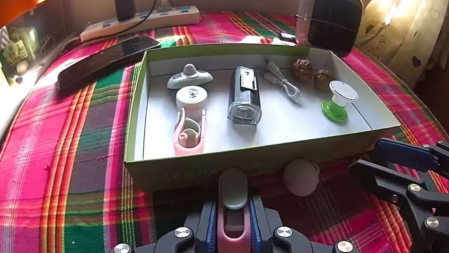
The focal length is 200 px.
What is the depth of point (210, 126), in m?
0.166
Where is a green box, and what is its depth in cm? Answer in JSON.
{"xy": [199, 174], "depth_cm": 11.7}
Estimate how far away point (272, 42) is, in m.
0.305
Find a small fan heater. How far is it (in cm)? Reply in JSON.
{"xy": [328, 17], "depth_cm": 24.6}
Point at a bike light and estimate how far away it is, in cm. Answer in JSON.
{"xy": [245, 96], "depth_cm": 16.2}
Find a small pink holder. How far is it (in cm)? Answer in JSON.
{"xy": [233, 242], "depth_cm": 9.2}
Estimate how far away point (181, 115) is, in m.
0.154
